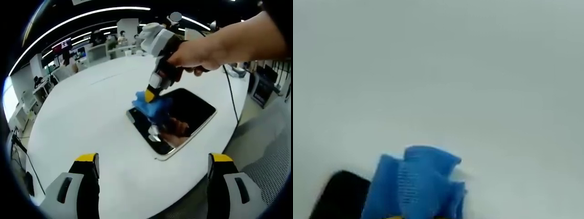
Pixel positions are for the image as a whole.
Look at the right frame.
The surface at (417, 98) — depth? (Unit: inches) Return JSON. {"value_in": 6.9}
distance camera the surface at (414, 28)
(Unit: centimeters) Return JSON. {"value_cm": 21.4}
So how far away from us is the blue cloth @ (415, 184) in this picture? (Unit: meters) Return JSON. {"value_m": 0.109}
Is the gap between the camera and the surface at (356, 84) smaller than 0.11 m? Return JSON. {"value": false}
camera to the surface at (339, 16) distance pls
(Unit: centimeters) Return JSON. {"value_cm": 24.8}
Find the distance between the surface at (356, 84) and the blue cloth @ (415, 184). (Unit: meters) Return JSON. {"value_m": 0.121}
